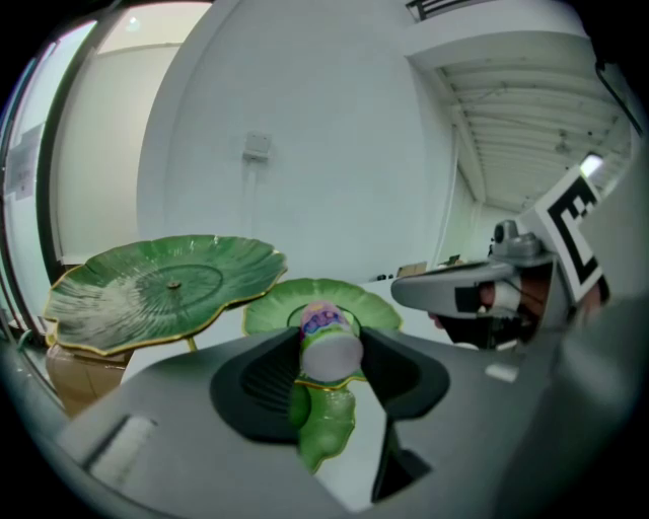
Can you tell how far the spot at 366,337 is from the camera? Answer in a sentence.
I'd estimate 8.2 cm.

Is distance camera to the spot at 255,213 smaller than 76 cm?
yes

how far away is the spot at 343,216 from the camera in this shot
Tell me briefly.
Depth: 68.8 cm.

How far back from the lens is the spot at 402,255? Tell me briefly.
Close to 110.9 cm.

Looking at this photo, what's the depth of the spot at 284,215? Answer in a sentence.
It's about 54.0 cm away.

